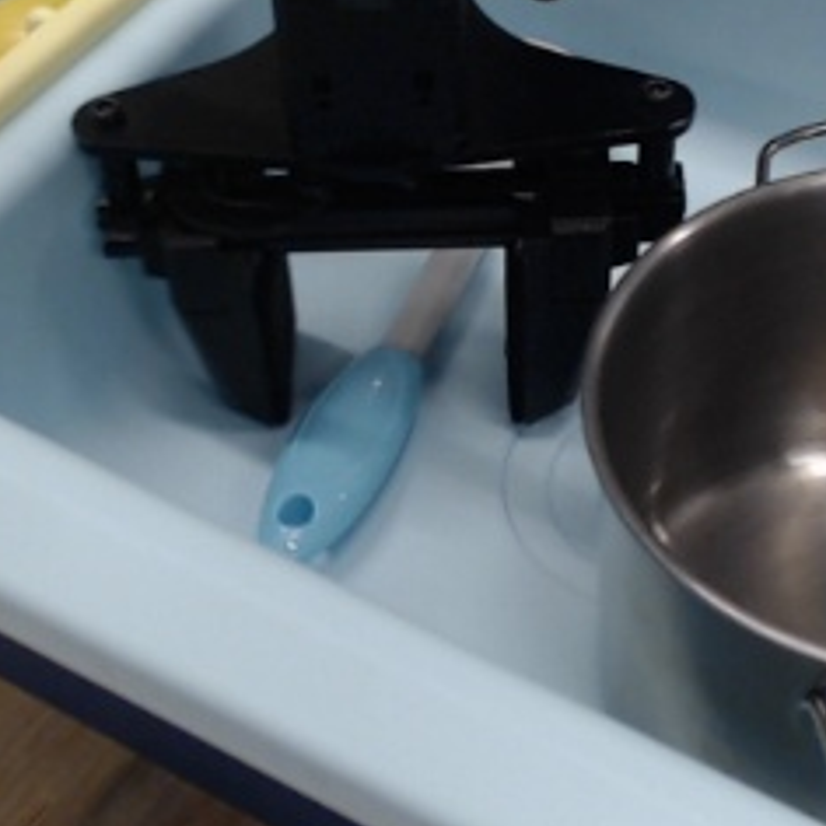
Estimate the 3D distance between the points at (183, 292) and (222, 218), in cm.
1.5
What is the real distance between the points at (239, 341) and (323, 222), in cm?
2.7
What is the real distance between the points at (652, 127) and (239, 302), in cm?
7.7
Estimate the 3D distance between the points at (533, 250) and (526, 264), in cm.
0.3
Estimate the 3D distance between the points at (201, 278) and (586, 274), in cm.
6.5
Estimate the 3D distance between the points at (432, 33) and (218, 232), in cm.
5.5
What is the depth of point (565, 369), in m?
0.38
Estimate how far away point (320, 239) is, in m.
0.37
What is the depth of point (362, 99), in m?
0.34
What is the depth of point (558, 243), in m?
0.35
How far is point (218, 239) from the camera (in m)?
0.36
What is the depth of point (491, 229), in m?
0.37
